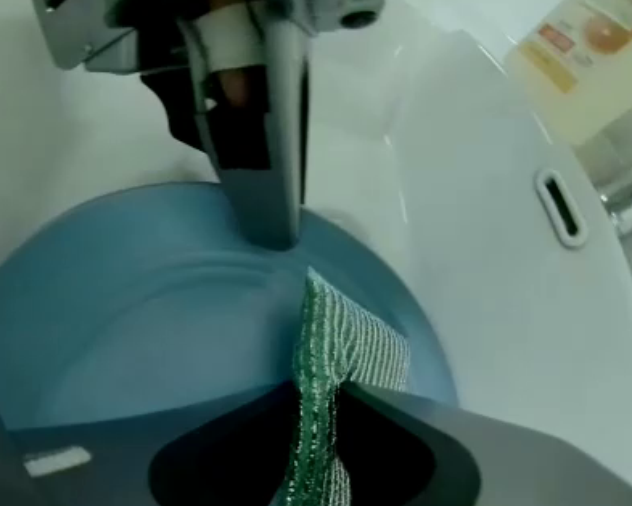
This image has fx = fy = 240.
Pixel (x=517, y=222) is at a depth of 129 mm.
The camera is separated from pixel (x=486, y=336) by 128 mm.
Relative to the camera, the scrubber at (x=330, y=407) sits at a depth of 95 mm.
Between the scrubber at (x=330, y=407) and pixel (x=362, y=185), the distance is 172 mm.
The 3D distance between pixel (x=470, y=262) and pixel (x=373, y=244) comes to 72 mm.
